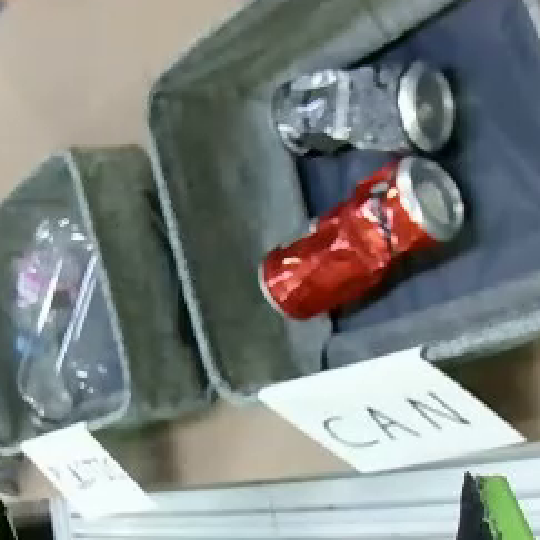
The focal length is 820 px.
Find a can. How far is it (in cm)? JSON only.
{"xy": [403, 210], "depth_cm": 42.1}
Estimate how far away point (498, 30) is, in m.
0.417
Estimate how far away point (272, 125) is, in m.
0.557
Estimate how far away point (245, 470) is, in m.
0.626
